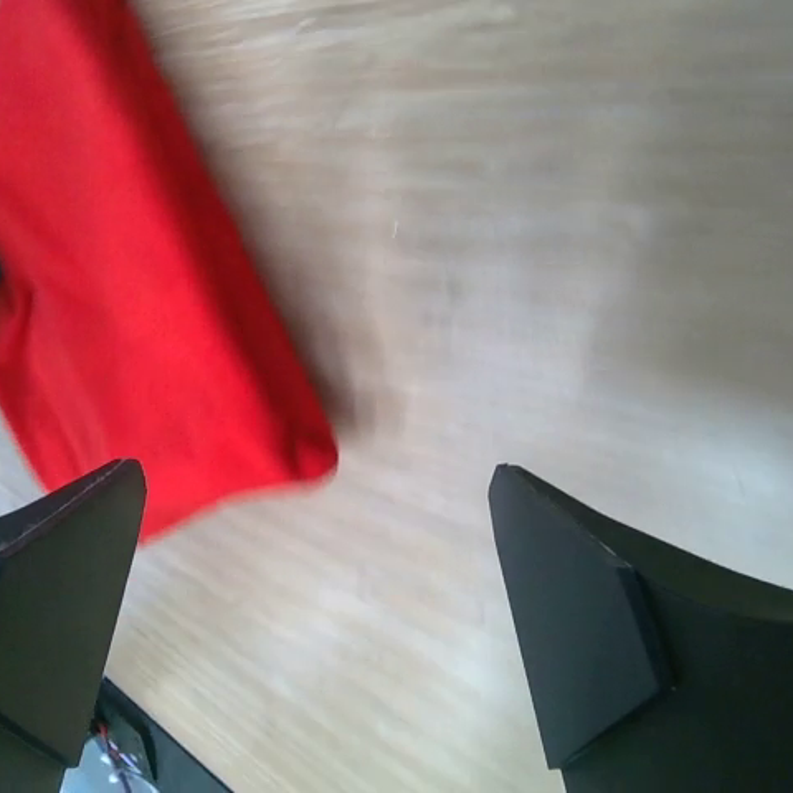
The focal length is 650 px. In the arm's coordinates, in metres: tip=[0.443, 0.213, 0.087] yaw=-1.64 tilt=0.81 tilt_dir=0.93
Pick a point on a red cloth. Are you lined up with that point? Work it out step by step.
Red cloth: at (136, 342)
Spot straight below the gripper: (460, 383)
Error right in the picture ~ -0.128 m
Error up in the picture ~ -0.014 m, ignoring height (the point only appears above the landing spot because of the viewpoint)
Picture right, in the arm's axes = (cos(yaw), sin(yaw)) = (cos(-1.64), sin(-1.64)) = (-0.069, -0.998)
Picture up, in the arm's axes = (-sin(yaw), cos(yaw)) = (0.998, -0.069)
Move = error right * picture right + error up * picture up = -0.128 * (-0.069, -0.998) + (-0.014) * (0.998, -0.069) = (-0.005, 0.129) m
Goal = tip + move = (0.443, 0.213) + (-0.005, 0.129) = (0.438, 0.342) m
Distance to move = sqrt((-0.005)**2 + 0.129**2) = 0.129 m
Lined up (within 0.02 m)? 0.129 >= 0.02, so no
